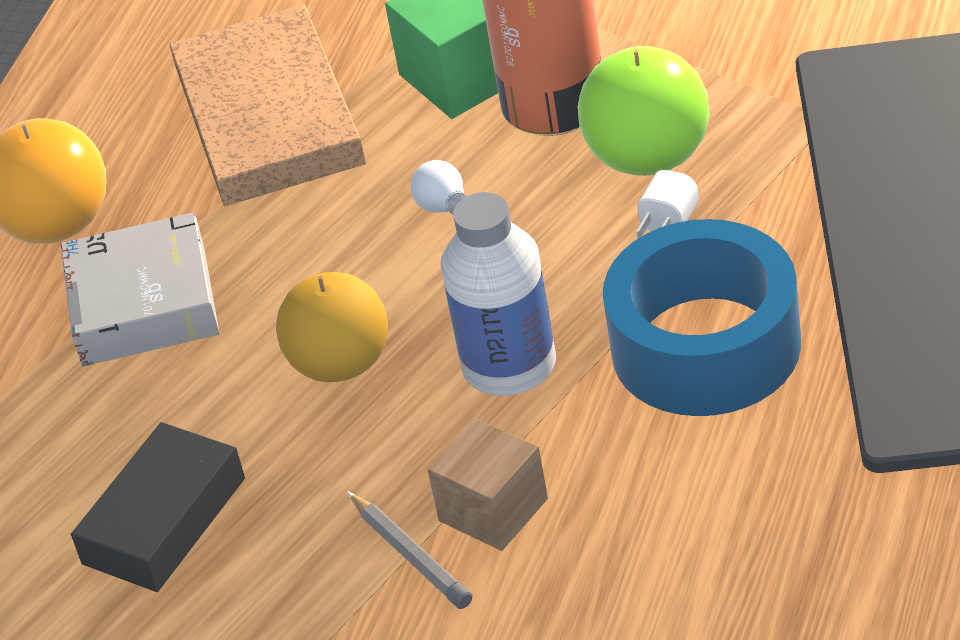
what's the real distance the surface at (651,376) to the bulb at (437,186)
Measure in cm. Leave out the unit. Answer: 21
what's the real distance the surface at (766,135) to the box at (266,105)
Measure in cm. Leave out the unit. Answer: 31
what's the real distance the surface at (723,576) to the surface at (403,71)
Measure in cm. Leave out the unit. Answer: 46
